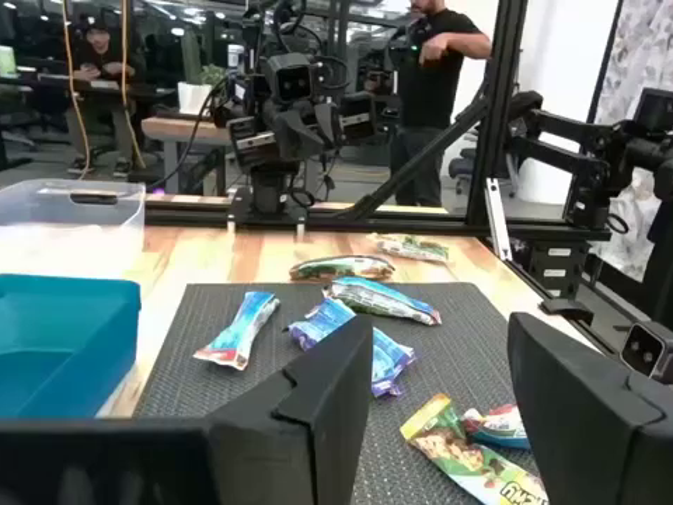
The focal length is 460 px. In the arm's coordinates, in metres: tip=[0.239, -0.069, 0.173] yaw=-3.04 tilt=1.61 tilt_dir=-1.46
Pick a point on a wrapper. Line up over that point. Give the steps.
Wrapper: pixel (226, 351)
Going straight down, the gripper lands: below the image
Error right in the image ≈ -0.142 m
Error up in the image ≈ 0.243 m
Image right, in the arm's axes = (cos(yaw), sin(yaw)) = (cos(-3.04), sin(-3.04)) = (-0.995, -0.101)
Image up, in the arm's axes = (-sin(yaw), cos(yaw)) = (0.101, -0.995)
Move = error right · image right + error up · image up = -0.142 · (-0.995, -0.101) + 0.243 · (0.101, -0.995) = (0.166, -0.227) m
Goal = tip + move = (0.239, -0.069) + (0.166, -0.227) = (0.405, -0.296) m
Length of the move = √(0.166² + (-0.227)²) = 0.281 m
Lined up before the move (within 0.02 m)? 0.281 ≥ 0.02, so no
